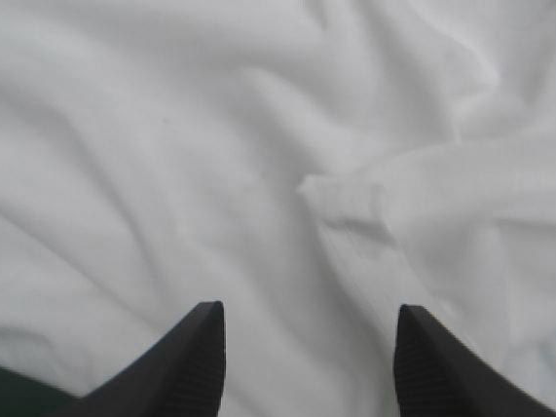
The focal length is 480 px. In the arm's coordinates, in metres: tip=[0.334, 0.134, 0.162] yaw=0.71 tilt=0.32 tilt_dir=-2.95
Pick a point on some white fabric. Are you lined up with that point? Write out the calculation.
White fabric: at (164, 127)
Where the gripper would land: (356, 262)
Offset right in the image ≈ -0.082 m
Offset up in the image ≈ 0.049 m
Image right, in the arm's axes = (cos(yaw), sin(yaw)) = (cos(0.71), sin(0.71)) = (0.758, 0.652)
Image up, in the arm's axes = (-sin(yaw), cos(yaw)) = (-0.652, 0.758)
Move = offset right · image right + offset up · image up = -0.082 · (0.758, 0.652) + 0.049 · (-0.652, 0.758) = (-0.094, -0.016) m
Goal = tip + move = (0.334, 0.134) + (-0.094, -0.016) = (0.240, 0.118) m
Length of the move = √((-0.094)² + (-0.016)²) = 0.095 m
Lined up (within 0.02 m)? 0.095 ≥ 0.02, so no
